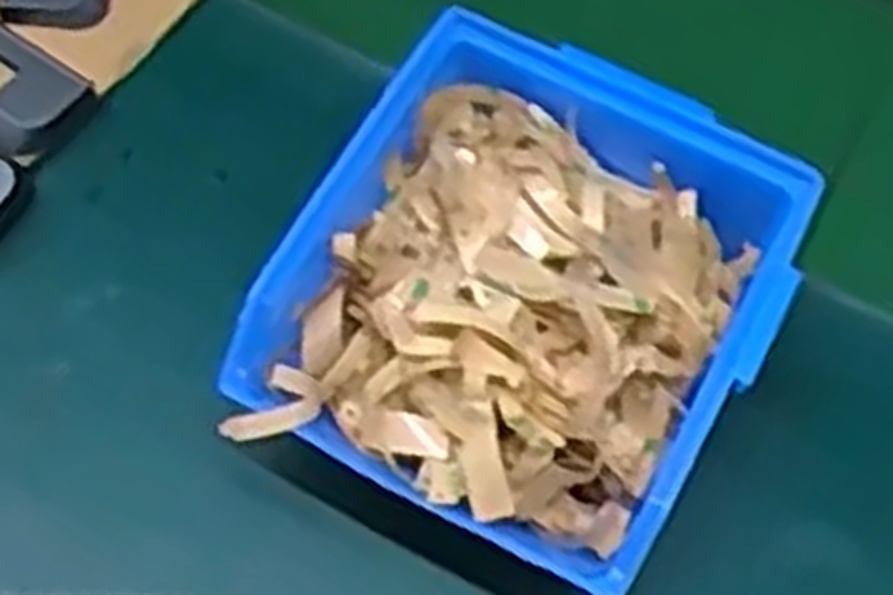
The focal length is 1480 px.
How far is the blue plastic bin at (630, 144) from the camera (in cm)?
42.0
